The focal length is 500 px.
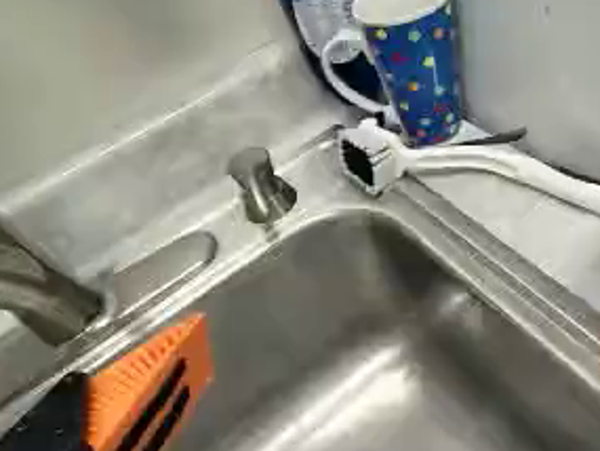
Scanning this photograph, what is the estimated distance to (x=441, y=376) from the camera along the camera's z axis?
523 millimetres

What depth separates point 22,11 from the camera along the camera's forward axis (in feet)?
1.446

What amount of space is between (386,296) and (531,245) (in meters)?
0.185

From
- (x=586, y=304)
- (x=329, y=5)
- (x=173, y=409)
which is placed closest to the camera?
(x=173, y=409)

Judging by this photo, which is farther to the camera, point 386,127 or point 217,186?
point 217,186

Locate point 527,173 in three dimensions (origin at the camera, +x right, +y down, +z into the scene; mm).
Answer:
(192, -44, 397)

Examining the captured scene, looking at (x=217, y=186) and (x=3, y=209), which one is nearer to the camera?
(x=3, y=209)

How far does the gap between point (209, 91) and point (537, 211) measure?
337 mm

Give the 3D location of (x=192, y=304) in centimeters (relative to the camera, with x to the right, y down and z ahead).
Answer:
(-9.0, 6.9, 47.1)

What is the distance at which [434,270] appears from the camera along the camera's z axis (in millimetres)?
418

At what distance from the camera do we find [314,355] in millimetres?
554

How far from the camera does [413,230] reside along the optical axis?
0.431m

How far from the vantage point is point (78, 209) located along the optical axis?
0.523m

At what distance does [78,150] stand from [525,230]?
41.1 centimetres

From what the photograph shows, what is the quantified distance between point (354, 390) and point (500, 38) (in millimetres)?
392

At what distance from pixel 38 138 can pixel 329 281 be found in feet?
0.956

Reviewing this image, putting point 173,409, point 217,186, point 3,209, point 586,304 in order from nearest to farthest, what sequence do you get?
point 173,409, point 586,304, point 3,209, point 217,186

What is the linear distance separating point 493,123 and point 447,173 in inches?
2.93

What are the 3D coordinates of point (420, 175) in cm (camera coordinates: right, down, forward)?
(11.4, -4.7, 46.6)

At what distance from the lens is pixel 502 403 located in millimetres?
456

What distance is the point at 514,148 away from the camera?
45.3 centimetres

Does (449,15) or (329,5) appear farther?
(329,5)

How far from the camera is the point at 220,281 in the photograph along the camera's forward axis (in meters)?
0.475
